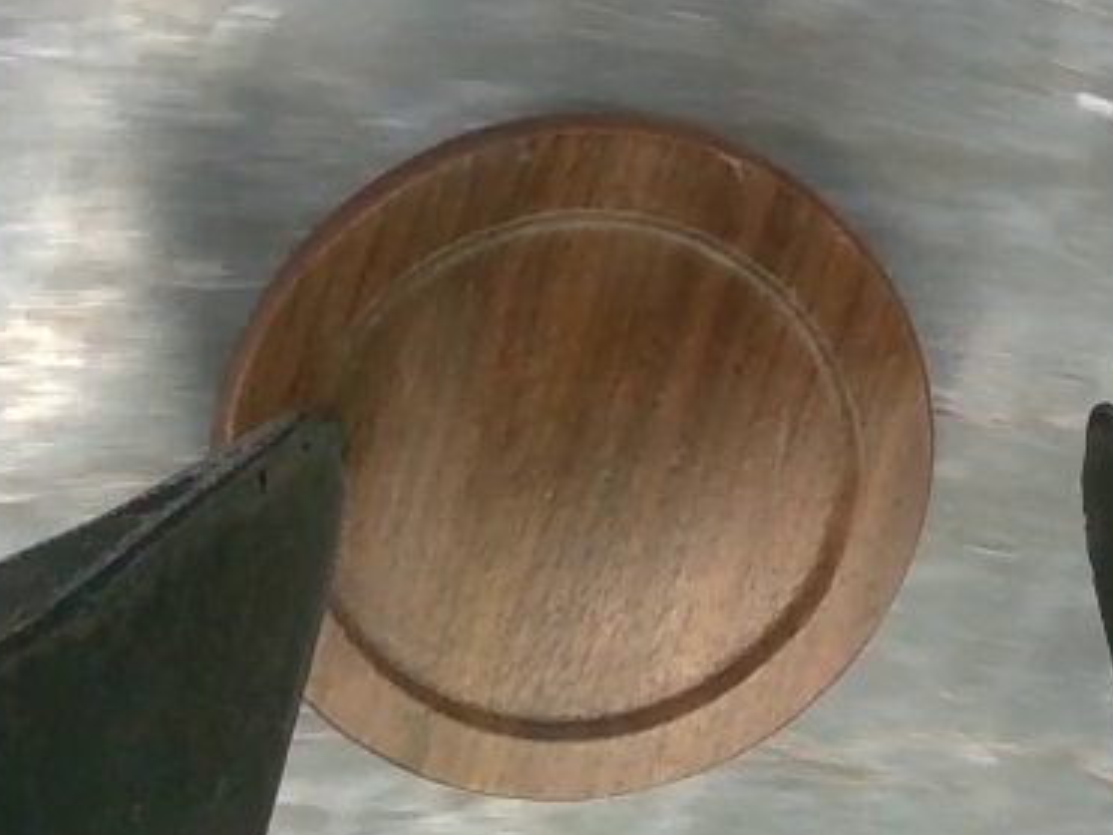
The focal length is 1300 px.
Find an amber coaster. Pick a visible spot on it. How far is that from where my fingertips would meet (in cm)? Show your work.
Where the fingertips would meet: at (703, 444), depth ≈ 14.9 cm
Amber coaster: at (590, 324), depth ≈ 14.9 cm
Ahead = object depth - fingertip depth = 14.9 - 14.9 = 0.0 cm
Right of the fingertips ≈ -1.3 cm
Down from the fingertips ≈ -1.4 cm
Distance = √(ahead² + right² + down²) = √(0.0² + (-1.3)² + (-1.4)²) = 1.9 cm
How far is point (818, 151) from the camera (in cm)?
16.5
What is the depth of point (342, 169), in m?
0.153
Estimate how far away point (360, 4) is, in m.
0.149
